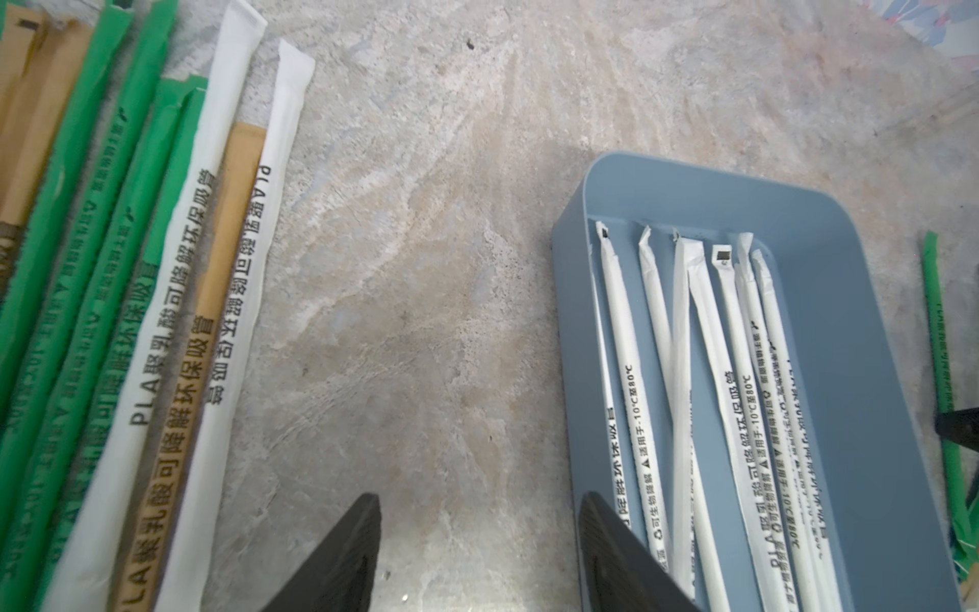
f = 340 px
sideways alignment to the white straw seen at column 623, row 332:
right by 7 cm
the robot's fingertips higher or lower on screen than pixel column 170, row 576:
higher
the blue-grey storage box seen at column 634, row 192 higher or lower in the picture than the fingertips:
higher
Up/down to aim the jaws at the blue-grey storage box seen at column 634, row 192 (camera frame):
up
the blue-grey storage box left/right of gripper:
right
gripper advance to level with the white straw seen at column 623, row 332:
8 cm
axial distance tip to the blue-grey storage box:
12 cm
